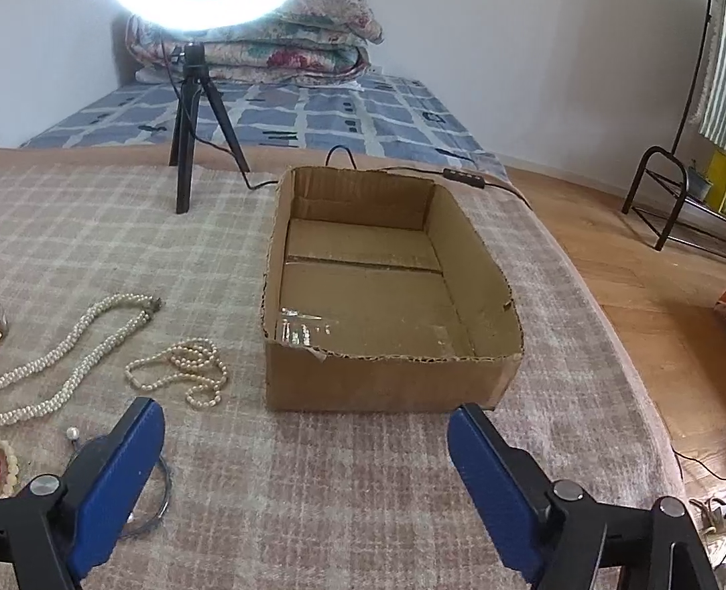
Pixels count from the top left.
### Which of these is closer to the viewer: the tripod at pixel 188,138 or the cardboard box at pixel 387,379?
The cardboard box

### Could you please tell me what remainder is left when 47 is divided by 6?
5

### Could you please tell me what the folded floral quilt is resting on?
The blue patterned bedding

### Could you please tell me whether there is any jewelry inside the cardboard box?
No, the cardboard box looks empty.

### Is point 52,246 less than 54 cm away from where the picture was taken?
Yep

### is point 87,237 nearer to camera compared to point 310,503
Nope

### Which one's nearer, point 457,15 or the single white bead at pixel 72,433?
The single white bead at pixel 72,433

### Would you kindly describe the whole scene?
An open cardboard box sits on a checked cloth, with beaded strands and a dark blue loop lying to its left. Two gripper fingers with blue pads reach in from the bottom, and a lit lamp on a black tripod stands behind. In the background are a folded floral quilt on blue patterned bedding and a wooden floor with a dark metal rack.

